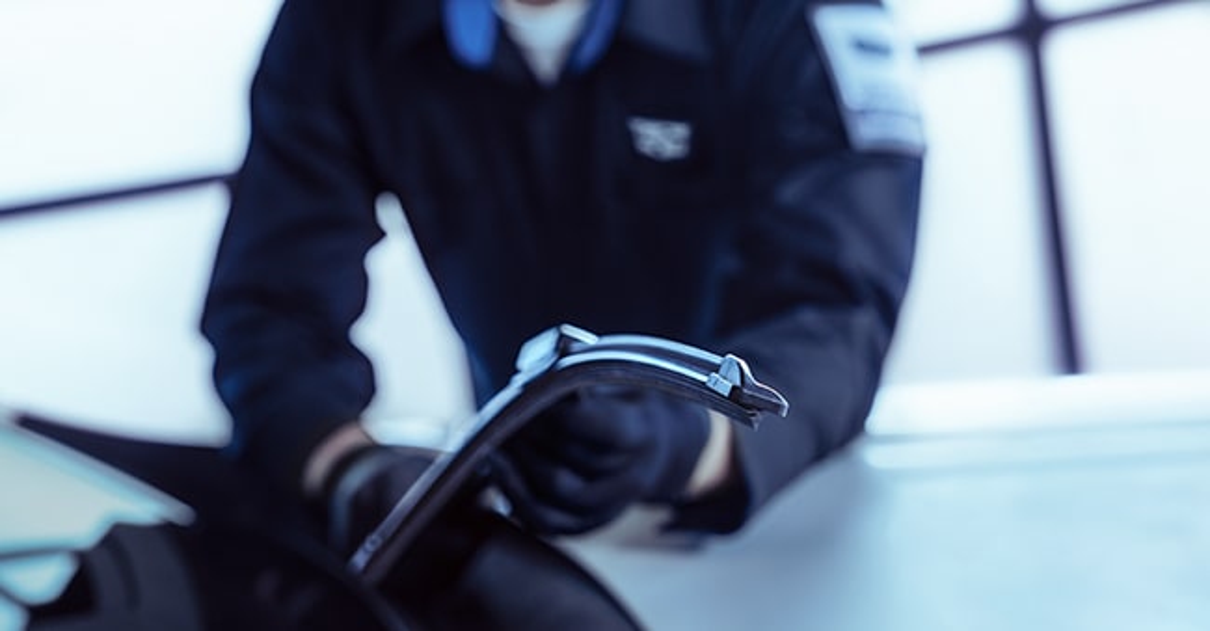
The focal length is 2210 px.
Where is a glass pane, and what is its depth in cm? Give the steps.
Position in the image: (978, 229)
Edges: (974, 375), (981, 47)
Size in pixels = √((981 − 974)² + (375 − 47)²) = 328 px
Real size ≈ 38.4 cm
Depth = focal length × real size ÷ size in pixels = 2210 × 38.4 ÷ 328 = 258.7 cm
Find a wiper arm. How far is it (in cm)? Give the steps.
Position in the image: (546, 388)
Edges: (349, 563), (736, 358)
Size in pixels = √((736 − 349)² + (563 − 358)²) = 438 px
Real size ≈ 23.3 cm
Depth = focal length × real size ÷ size in pixels = 2210 × 23.3 ÷ 438 = 117.6 cm
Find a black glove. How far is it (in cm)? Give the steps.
Position in the image: (600, 458)
Edges: (501, 490), (708, 423)
Size in pixels = √((708 − 501)² + (490 − 423)²) = 218 px
Real size ≈ 13.7 cm
Depth = focal length × real size ÷ size in pixels = 2210 × 13.7 ÷ 218 = 138.9 cm
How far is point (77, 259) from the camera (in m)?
2.224
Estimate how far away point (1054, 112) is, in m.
2.599
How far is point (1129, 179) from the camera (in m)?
2.563
